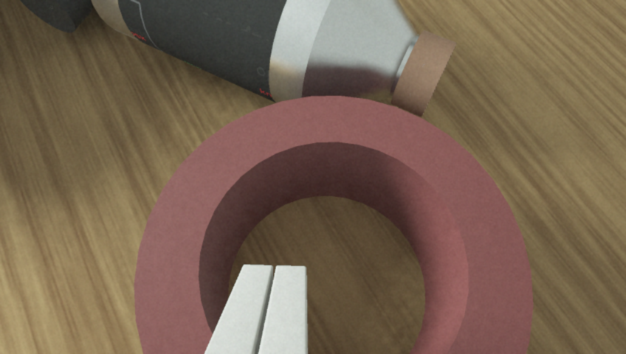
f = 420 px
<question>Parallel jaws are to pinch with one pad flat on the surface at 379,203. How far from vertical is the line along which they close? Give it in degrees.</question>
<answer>90 deg.</answer>
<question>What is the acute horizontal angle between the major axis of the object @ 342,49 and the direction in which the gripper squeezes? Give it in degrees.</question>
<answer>26 deg.</answer>
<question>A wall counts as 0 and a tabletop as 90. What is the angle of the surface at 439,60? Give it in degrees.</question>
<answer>77 deg.</answer>
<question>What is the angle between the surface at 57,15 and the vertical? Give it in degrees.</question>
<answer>0 deg.</answer>
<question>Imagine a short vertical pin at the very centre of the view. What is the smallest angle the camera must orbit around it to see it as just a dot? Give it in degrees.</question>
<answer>24 deg.</answer>
